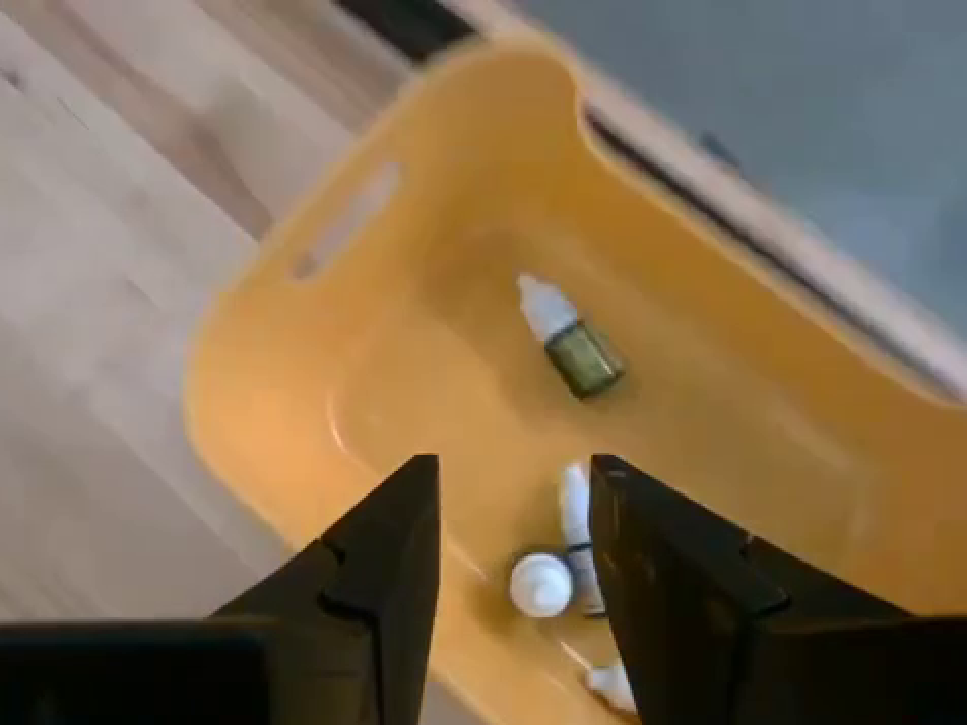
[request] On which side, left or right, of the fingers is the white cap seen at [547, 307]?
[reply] right
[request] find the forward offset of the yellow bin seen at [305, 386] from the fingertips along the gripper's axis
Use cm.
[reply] 11.0 centimeters
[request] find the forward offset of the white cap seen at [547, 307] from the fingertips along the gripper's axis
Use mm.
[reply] 132 millimeters
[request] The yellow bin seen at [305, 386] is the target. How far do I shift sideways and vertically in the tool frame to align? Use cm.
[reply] left 6.2 centimeters; down 2.8 centimeters
